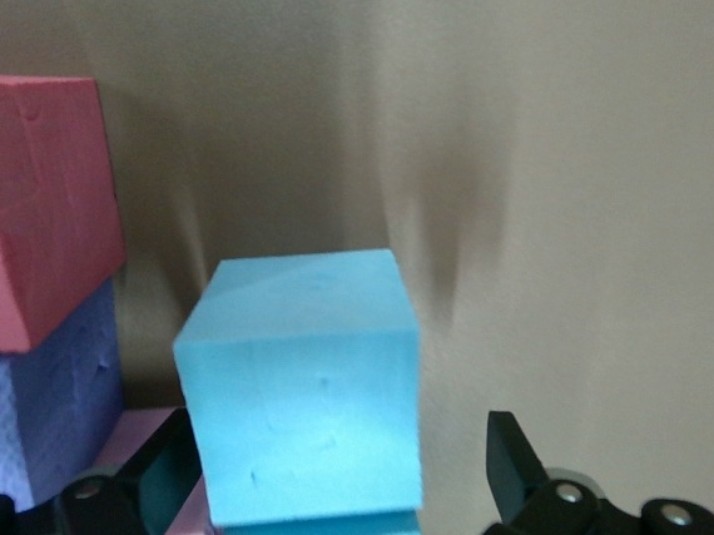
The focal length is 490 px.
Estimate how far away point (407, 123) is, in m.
0.158
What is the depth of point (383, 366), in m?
0.116
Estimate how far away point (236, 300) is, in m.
0.132
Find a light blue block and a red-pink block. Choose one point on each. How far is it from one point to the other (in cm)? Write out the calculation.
Light blue block: at (375, 531), depth ≈ 13.4 cm
Red-pink block: at (46, 237), depth ≈ 12.0 cm
Offset in the image plane ≈ 11.6 cm
Depth offset = 13.4 − 12.0 = 1.4 cm
Distance = √(offset in the image plane² + depth offset²) = √(11.6² + 1.4²) = 11.7 cm
